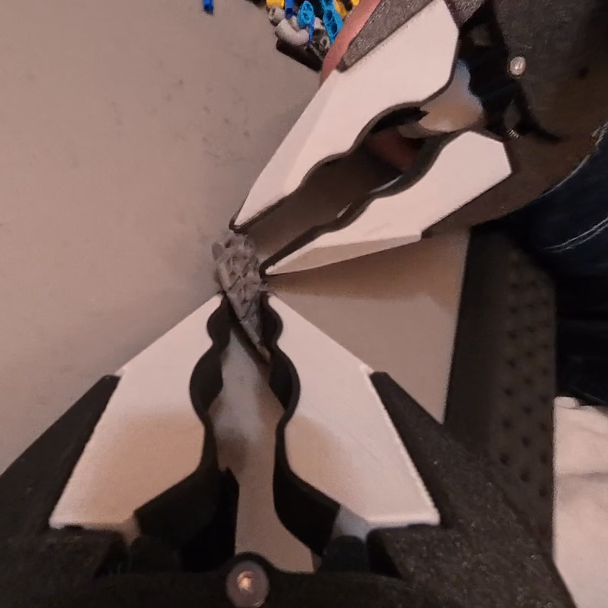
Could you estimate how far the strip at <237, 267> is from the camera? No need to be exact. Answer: 15 centimetres.
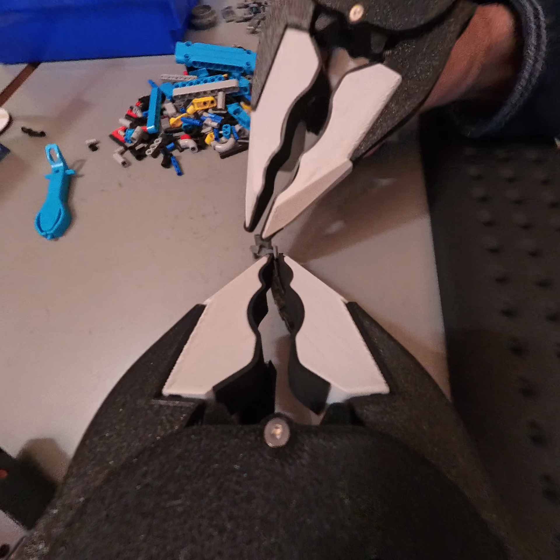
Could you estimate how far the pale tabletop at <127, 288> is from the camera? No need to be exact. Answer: 19 centimetres.
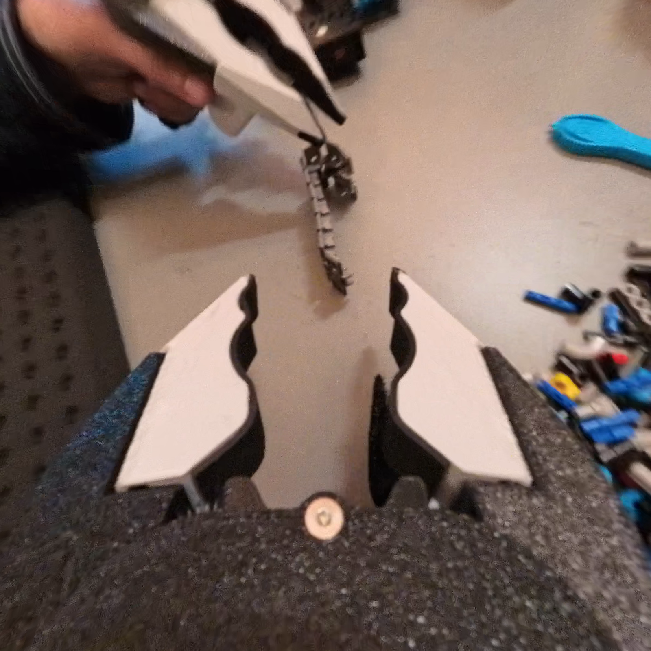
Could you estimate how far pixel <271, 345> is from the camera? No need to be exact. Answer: 20 centimetres.
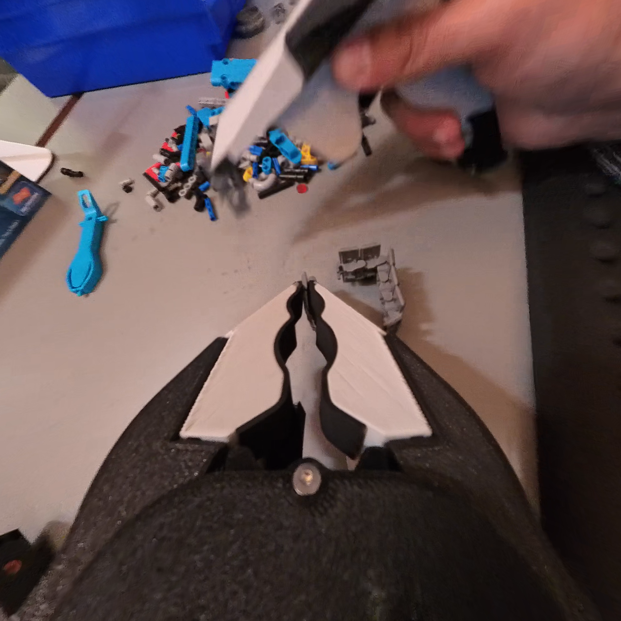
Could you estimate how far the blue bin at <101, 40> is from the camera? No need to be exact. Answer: 29 centimetres.
